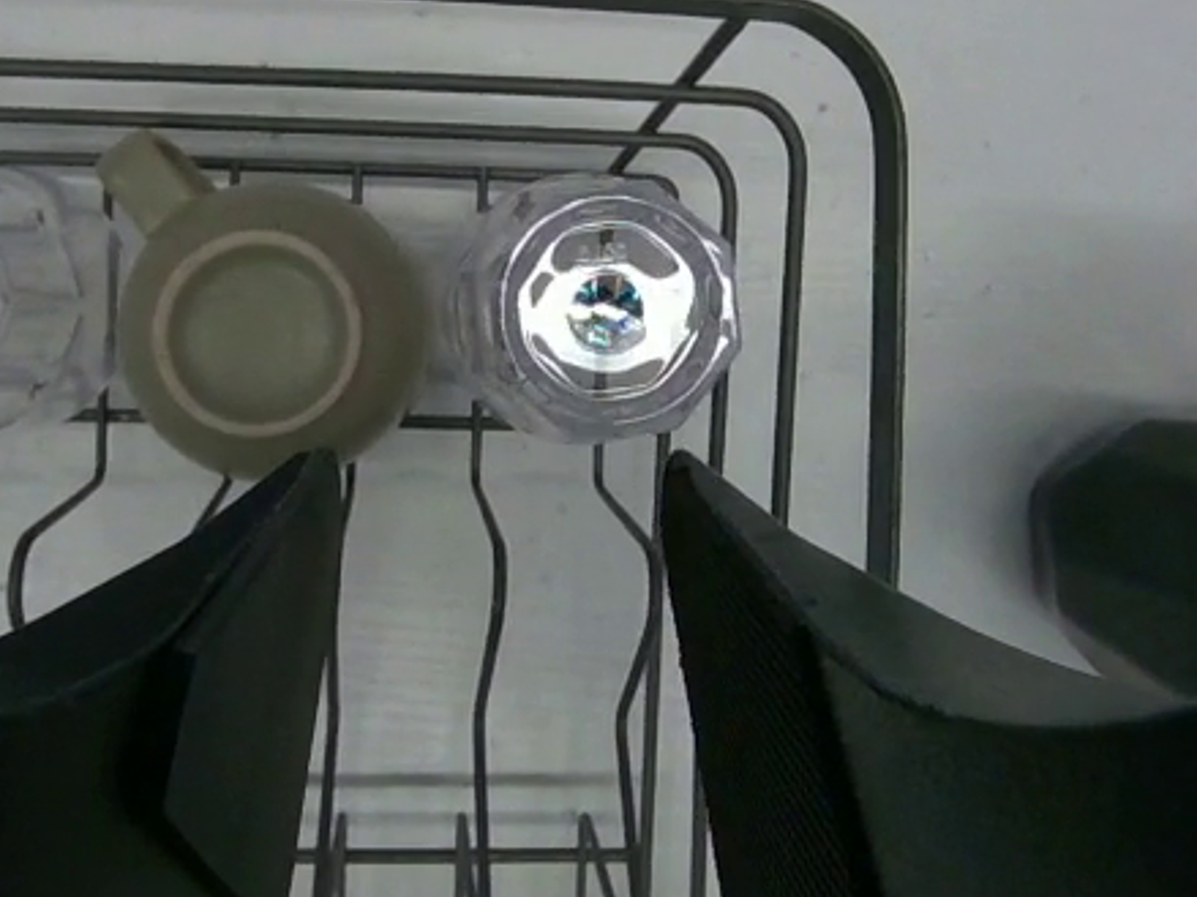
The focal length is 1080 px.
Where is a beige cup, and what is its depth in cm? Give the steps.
Location: (274, 309)
Edge pixels: (117, 312), (418, 280)
Apparent size = √((418 − 117)² + (312 − 280)²) = 303 px
Actual size ≈ 6.0 cm
Depth = focal length × actual size / apparent size = 1080 × 6.0 / 303 = 21.4 cm
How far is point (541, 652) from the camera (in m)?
0.288
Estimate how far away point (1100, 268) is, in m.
0.296
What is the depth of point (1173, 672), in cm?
22.7
